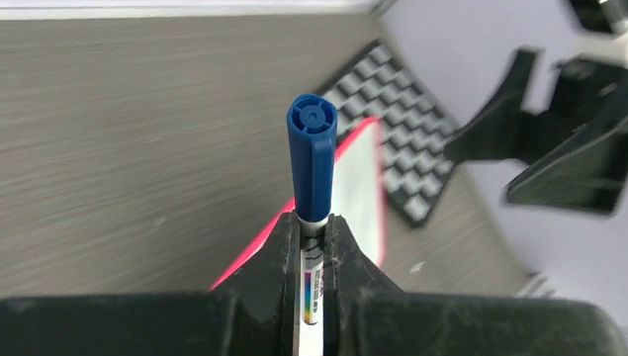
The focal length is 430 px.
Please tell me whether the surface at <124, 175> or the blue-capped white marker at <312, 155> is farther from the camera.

The surface at <124, 175>

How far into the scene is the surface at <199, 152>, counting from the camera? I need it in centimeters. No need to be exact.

63 cm

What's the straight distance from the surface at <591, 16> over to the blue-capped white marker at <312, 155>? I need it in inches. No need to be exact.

12 in

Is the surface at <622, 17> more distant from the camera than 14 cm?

Yes

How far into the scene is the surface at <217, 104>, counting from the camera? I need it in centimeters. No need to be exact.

68 cm

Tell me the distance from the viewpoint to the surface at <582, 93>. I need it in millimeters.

322 mm

